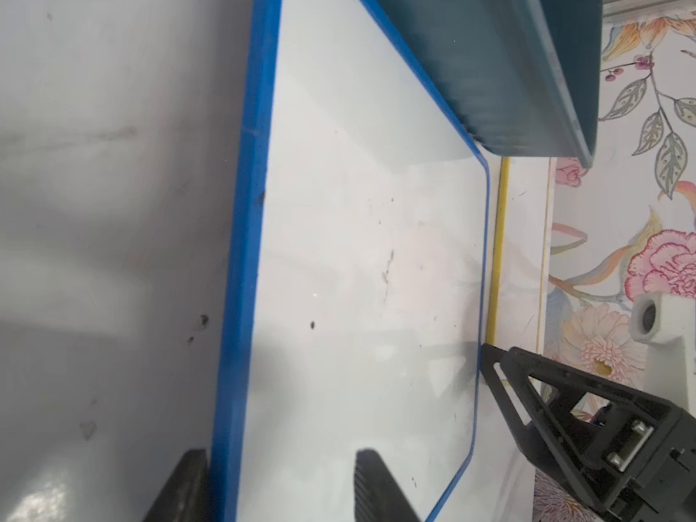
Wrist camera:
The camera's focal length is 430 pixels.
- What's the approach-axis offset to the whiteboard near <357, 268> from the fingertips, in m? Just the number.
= 0.072
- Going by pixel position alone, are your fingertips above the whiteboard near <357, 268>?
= no
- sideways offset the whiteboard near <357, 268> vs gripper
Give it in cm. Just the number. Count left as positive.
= -2.6
